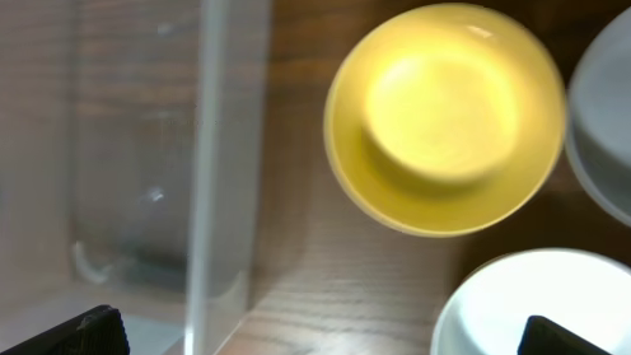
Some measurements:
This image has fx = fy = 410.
- In a top-bottom mirrored copy of this photo, which side shows the white bowl at pixel x=568, y=285, right or left?
- Right
- For a grab at the centre of this view, which way would the grab be too far relative to the yellow bowl at pixel x=445, y=121, left or right?
- Left
